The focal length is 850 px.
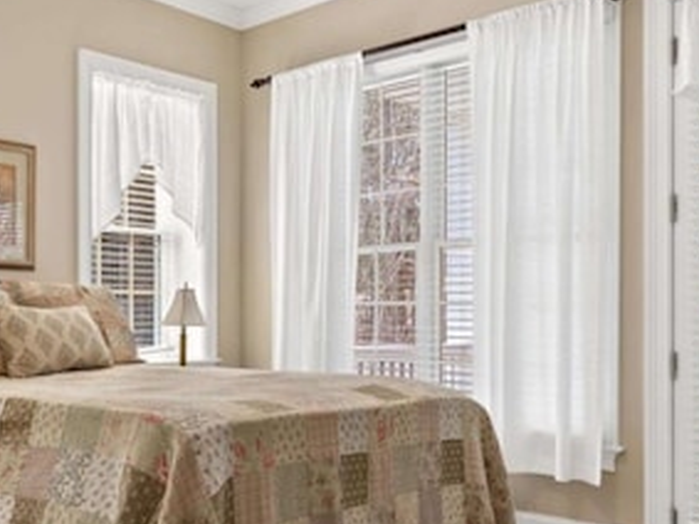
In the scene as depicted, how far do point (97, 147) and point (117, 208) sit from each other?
34 cm

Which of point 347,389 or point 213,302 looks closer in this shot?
point 347,389

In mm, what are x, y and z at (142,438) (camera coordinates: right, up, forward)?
(-476, -406, 1894)

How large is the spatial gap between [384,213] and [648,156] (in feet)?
4.36

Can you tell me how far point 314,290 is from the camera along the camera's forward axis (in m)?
4.83

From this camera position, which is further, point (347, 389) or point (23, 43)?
point (23, 43)

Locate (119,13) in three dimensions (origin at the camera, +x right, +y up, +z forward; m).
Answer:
(-1.25, 1.35, 4.61)

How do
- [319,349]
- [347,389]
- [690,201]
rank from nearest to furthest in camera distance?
[347,389] → [690,201] → [319,349]

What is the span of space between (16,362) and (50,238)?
4.04ft

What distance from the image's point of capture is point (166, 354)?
4797 mm

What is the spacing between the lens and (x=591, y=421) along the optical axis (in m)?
3.89

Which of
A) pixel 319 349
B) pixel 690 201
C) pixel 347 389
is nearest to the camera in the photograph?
pixel 347 389

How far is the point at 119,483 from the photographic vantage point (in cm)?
188

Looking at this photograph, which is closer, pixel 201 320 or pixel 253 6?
pixel 201 320

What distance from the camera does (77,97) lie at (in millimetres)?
4310

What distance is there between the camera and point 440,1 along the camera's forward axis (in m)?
4.59

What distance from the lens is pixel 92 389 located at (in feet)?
8.10

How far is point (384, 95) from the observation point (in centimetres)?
478

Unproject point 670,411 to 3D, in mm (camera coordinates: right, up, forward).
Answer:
(1287, -628, 3804)

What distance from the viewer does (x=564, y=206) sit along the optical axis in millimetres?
4041

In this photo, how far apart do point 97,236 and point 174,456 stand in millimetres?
2793

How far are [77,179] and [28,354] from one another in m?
1.46

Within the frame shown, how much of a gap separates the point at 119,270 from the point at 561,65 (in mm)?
2411
